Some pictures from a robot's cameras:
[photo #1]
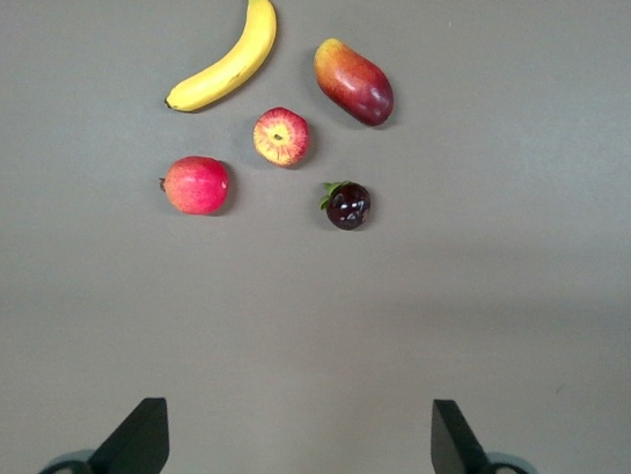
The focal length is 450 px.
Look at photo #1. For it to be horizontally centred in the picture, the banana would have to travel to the right.
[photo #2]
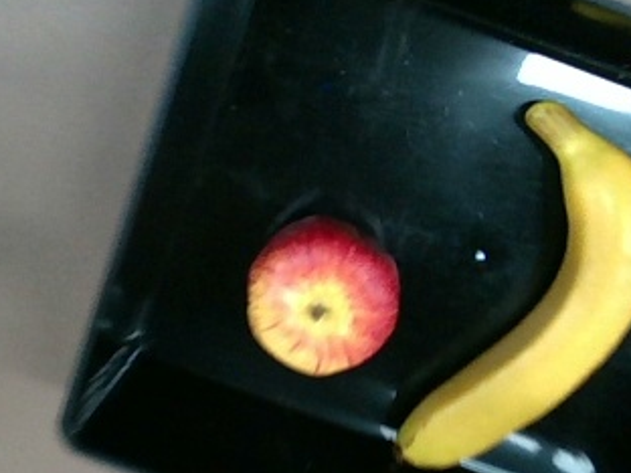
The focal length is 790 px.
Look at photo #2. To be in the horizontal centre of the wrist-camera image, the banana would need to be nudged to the left.
